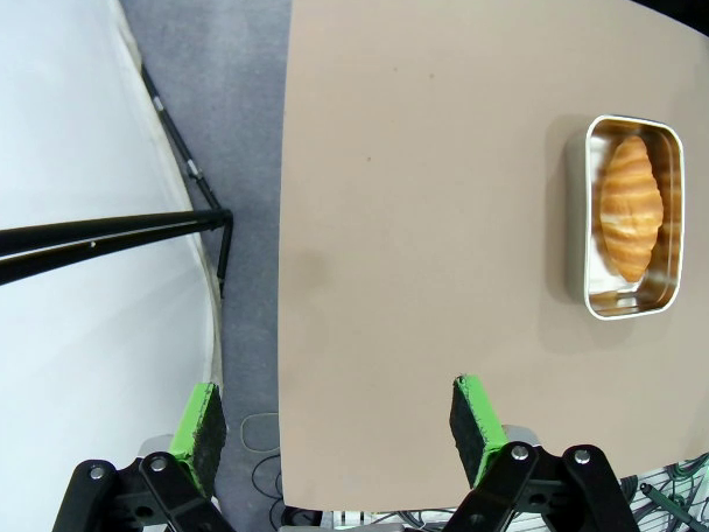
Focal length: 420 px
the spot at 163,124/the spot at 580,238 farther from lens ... The spot at 163,124
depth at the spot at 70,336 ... 615 millimeters
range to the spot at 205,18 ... 1076 millimeters
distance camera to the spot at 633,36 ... 343 millimeters
